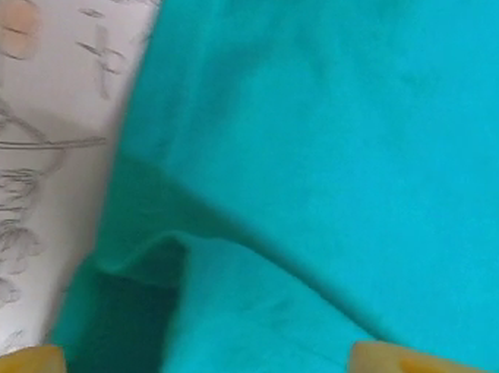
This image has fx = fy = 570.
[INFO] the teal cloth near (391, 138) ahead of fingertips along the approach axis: 11.7 cm
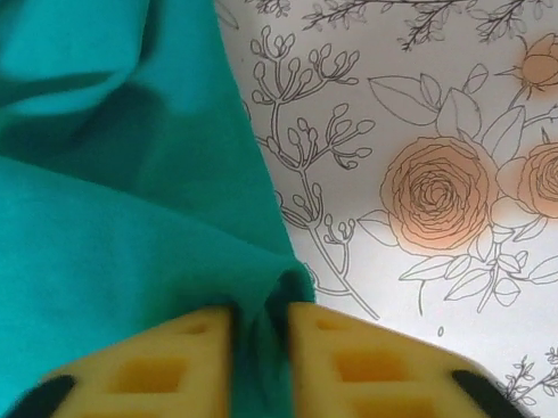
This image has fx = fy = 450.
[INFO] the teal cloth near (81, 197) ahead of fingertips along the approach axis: 1.8 cm
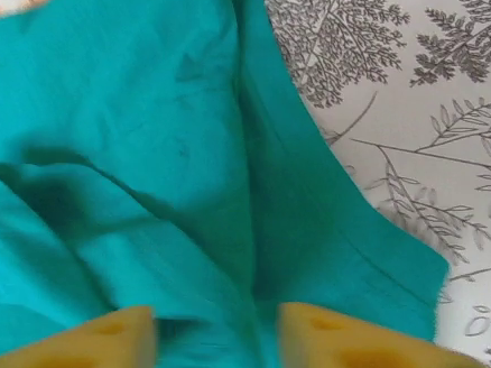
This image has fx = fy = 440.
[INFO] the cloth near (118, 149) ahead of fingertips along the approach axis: 10.5 cm
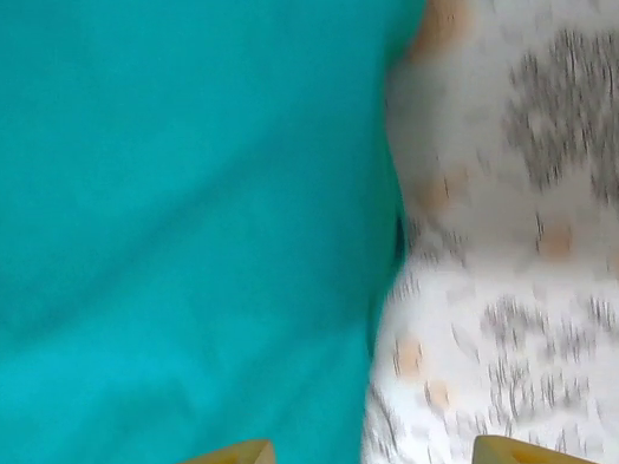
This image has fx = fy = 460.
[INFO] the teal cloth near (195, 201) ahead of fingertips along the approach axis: 11.4 cm
